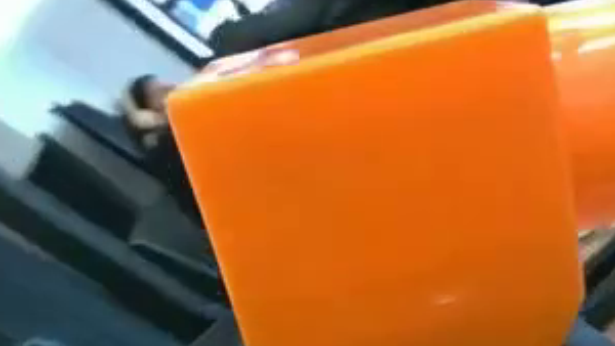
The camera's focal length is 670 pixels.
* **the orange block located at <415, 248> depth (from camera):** 0.075 m.
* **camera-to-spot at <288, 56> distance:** 0.077 m.
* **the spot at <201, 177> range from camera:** 0.073 m.
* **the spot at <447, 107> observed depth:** 0.071 m.
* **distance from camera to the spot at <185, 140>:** 0.072 m.
